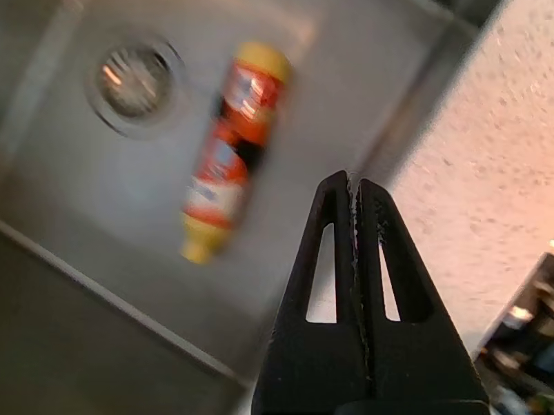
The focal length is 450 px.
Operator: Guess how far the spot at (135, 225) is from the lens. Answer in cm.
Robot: 52.3 cm
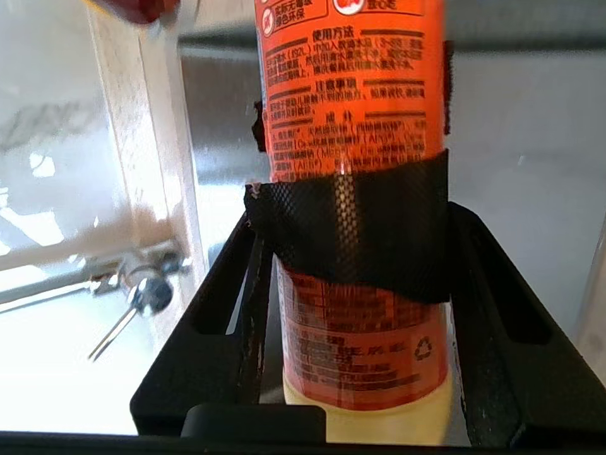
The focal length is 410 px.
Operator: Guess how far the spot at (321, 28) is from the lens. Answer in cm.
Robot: 9.9 cm
